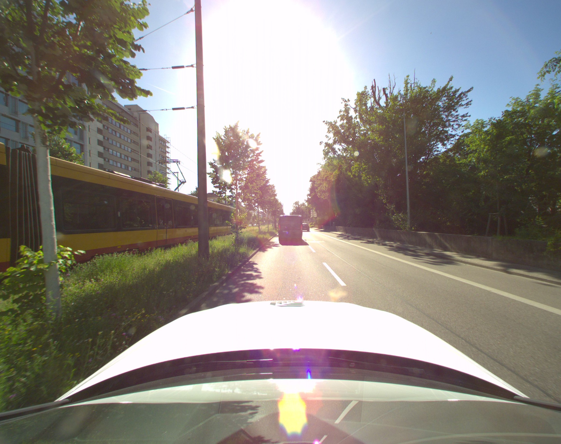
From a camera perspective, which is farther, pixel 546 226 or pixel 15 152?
pixel 546 226

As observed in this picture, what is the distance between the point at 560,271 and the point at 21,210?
13.6 meters

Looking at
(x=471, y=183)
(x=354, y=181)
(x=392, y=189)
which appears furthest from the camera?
(x=354, y=181)

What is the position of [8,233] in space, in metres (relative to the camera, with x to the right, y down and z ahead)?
(-6.23, 0.28, 4.74)

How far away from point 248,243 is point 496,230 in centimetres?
1360

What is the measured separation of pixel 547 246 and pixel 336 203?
29.6 metres

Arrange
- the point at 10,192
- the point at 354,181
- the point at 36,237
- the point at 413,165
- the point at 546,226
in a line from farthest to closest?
1. the point at 354,181
2. the point at 413,165
3. the point at 546,226
4. the point at 36,237
5. the point at 10,192

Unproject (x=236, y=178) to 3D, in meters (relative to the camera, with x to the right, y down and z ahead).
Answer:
(-2.78, -2.40, 12.24)

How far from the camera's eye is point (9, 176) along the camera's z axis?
4.79 m

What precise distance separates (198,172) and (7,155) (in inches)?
171

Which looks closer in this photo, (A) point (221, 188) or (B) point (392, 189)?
(A) point (221, 188)

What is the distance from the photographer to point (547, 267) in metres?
5.95

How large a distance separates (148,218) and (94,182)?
2.86 meters

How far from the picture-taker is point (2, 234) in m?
4.60

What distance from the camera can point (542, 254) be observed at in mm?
6065

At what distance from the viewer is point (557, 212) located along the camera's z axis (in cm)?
754

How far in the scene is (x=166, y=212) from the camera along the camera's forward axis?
10.9 m

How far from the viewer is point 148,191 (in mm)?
9544

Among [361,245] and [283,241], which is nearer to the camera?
[361,245]

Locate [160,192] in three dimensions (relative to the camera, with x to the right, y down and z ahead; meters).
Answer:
(-6.16, -1.37, 10.40)

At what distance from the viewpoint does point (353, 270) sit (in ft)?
21.7

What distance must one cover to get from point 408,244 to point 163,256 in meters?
13.1

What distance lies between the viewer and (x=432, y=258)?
8.71 m
